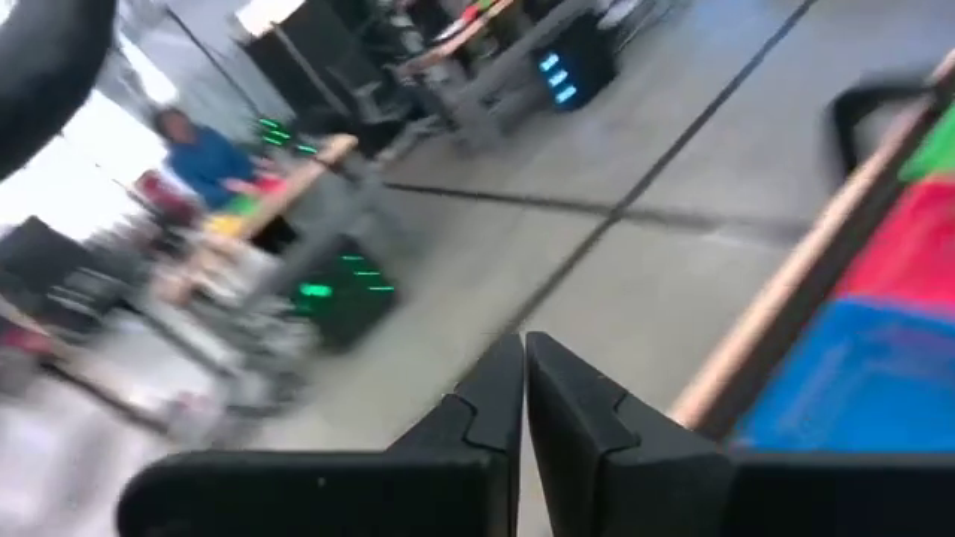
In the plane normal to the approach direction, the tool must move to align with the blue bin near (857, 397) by 21.9 cm to the right and 11.6 cm down.
